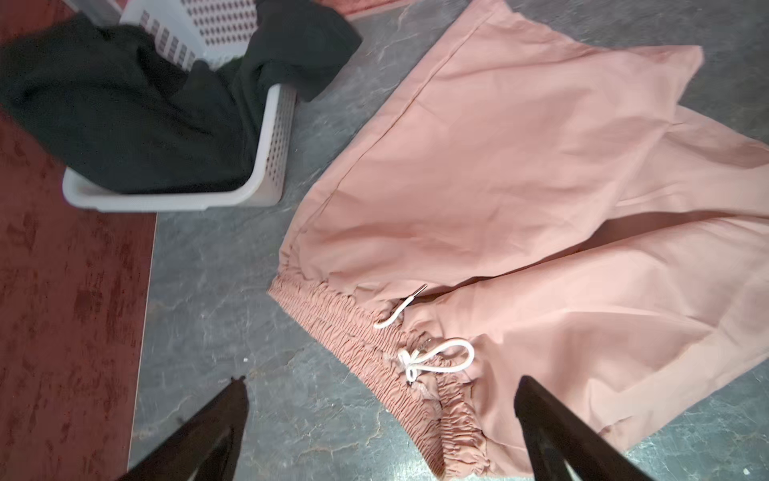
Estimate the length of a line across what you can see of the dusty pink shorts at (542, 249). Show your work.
Physical span ≈ 50.6 cm
Edges: (380, 399), (693, 112)
Span in the image = √((693 - 380)² + (399 - 112)²) = 425 px
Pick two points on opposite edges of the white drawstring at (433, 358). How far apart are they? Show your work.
Physical span ≈ 7.6 cm
Edges: (404, 366), (474, 349)
Span in the image = √((474 - 404)² + (366 - 349)²) = 72 px
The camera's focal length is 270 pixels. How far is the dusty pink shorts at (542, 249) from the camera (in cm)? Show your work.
Distance = focal length × physical span / span in the image = 270 × 50.6 / 425 = 32.1 cm
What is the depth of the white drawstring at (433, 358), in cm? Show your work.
Distance = focal length × physical span / span in the image = 270 × 7.6 / 72 = 28.5 cm
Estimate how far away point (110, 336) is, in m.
0.384
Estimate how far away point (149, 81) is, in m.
0.359
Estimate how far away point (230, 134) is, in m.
0.379
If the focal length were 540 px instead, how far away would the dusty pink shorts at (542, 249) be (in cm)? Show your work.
Distance = focal length × physical span / span in the image = 540 × 50.6 / 425 = 64.3 cm
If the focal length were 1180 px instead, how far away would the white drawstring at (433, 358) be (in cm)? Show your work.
Distance = focal length × physical span / span in the image = 1180 × 7.6 / 72 = 124.6 cm
